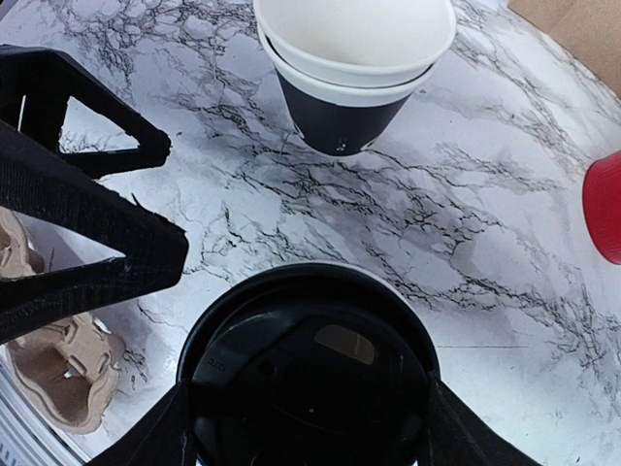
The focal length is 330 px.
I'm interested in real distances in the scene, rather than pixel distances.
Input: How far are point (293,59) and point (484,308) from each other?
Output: approx. 21 centimeters
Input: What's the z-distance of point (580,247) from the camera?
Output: approx. 22 centimeters
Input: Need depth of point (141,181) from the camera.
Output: approx. 24 centimeters
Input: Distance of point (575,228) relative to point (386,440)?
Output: approx. 27 centimeters
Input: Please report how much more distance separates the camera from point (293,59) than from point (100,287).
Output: approx. 5 centimeters
